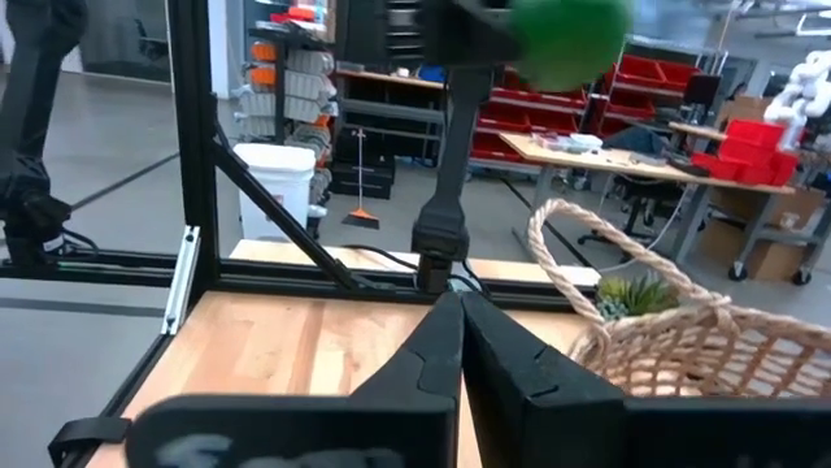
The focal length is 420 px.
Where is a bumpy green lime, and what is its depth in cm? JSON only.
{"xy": [569, 31], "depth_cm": 21.9}
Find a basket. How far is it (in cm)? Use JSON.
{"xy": [710, 349], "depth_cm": 36.8}
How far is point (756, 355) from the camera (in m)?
0.356
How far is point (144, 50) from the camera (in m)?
4.732
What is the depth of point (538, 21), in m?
0.221
